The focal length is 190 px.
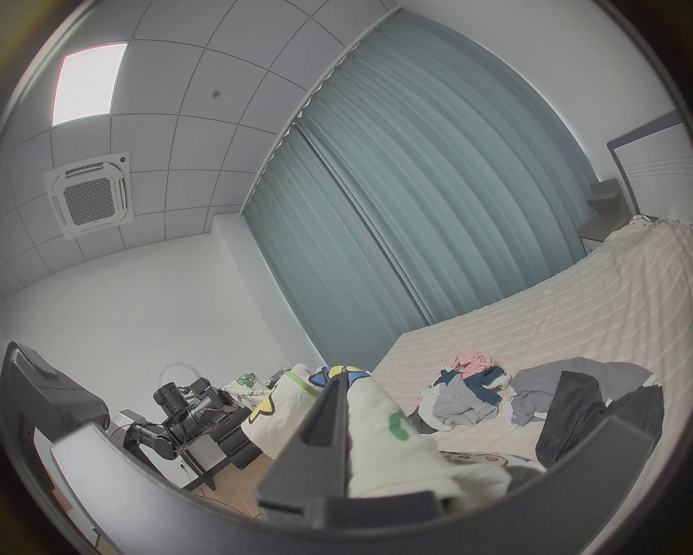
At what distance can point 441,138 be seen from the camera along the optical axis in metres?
1.056

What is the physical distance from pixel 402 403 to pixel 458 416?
12.81 inches

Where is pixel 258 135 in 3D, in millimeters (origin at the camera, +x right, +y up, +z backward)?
(-972, 1565, -1633)

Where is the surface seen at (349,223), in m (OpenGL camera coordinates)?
(0.031, 0.497, -1.677)

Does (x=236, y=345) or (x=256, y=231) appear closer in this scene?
(x=236, y=345)

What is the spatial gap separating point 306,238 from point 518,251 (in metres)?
1.927

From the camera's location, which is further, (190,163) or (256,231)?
(256,231)

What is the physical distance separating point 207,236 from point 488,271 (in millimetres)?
3504

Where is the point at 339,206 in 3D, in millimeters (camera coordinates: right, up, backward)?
(-67, 668, -1689)

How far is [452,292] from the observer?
134.0 cm

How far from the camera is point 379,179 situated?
4.621ft

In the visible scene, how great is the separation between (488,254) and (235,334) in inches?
110.00

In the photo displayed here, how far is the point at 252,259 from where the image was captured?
2447 mm

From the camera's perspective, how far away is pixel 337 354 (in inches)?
88.29

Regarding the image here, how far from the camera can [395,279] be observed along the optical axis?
1582 mm

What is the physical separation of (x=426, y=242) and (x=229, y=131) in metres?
2.146

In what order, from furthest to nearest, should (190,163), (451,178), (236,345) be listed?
(236,345)
(190,163)
(451,178)

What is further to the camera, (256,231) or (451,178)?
(256,231)

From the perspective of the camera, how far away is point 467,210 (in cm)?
112.7

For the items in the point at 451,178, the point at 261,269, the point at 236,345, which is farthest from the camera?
the point at 261,269

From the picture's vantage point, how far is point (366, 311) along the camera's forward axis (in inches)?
72.29

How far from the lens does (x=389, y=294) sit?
165.0cm

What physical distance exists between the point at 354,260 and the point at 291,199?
1049mm
